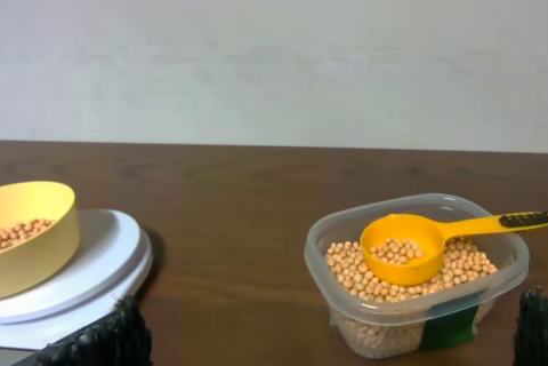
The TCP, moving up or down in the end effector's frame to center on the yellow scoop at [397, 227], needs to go 7.5 cm down.
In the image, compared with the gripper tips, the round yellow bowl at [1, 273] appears higher.
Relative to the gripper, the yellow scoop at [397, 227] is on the right.
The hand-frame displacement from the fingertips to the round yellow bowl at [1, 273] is 22.8 cm left, 8.1 cm down and 14.1 cm forward.
